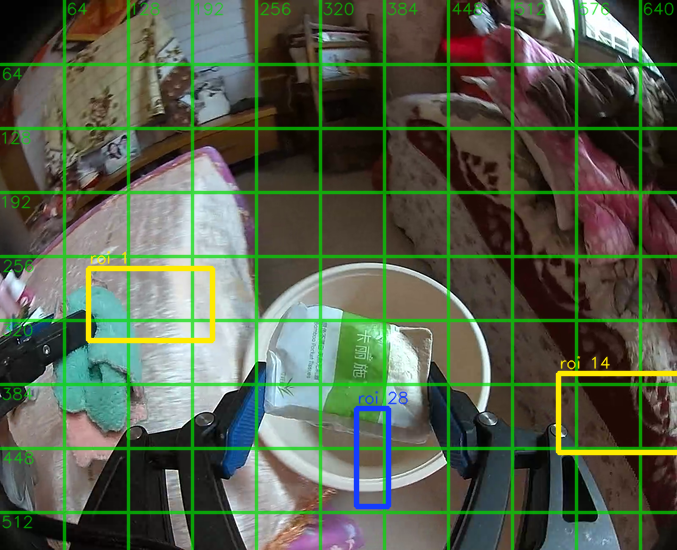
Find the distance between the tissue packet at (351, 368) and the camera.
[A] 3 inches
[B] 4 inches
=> B
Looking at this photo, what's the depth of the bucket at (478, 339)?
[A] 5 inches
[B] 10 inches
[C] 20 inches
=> B
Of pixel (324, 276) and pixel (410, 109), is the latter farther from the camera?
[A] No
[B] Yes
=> B
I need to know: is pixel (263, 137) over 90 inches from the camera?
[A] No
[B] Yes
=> A
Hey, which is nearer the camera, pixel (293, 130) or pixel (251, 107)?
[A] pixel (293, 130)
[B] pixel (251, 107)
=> B
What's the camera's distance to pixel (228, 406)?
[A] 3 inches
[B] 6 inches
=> A
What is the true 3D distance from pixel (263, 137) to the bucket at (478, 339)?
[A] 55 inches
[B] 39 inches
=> A
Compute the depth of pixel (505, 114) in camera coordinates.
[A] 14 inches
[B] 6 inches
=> A
